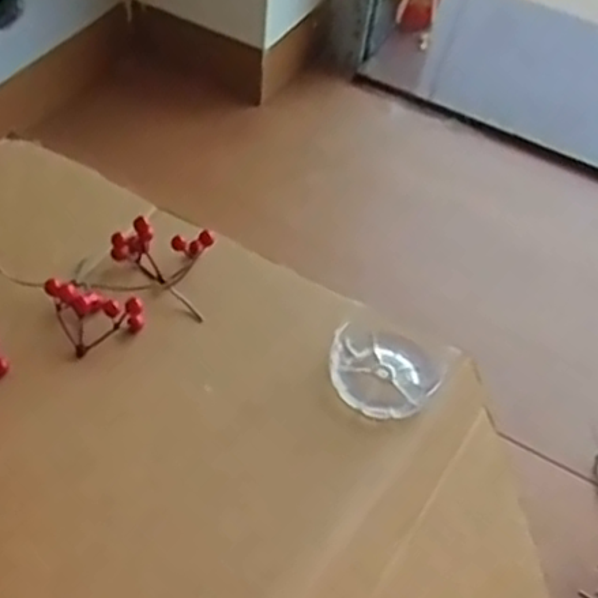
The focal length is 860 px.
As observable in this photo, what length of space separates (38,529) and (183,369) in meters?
0.127

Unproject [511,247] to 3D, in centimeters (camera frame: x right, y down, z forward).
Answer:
(26.2, -6.2, 111.5)

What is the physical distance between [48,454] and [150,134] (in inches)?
37.41

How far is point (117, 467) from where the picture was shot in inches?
17.42

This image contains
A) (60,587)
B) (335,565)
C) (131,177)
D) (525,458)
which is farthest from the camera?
(131,177)

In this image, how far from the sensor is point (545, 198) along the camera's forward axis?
130.4 cm

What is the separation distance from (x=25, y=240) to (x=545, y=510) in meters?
0.626

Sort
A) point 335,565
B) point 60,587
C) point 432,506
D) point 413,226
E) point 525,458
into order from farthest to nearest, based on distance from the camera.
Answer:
point 413,226
point 525,458
point 432,506
point 335,565
point 60,587

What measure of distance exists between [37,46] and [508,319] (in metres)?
0.726

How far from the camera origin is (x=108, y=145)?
1.338 metres

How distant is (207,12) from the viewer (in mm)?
1290

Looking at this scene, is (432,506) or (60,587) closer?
(60,587)

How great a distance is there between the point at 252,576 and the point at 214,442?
78 mm

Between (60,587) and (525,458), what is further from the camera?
(525,458)

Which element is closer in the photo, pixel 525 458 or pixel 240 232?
pixel 525 458

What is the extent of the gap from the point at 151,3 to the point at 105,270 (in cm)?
90.6

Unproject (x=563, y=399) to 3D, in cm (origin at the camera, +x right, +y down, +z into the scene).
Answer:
(30.6, 11.9, 102.9)

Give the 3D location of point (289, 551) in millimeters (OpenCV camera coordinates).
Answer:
(-5, 129, 433)

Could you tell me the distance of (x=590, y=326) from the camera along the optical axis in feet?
3.644

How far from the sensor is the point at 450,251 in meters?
1.092

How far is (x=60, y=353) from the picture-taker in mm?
490

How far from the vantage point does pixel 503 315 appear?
1072 millimetres

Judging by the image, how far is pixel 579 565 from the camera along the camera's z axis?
2.860 feet
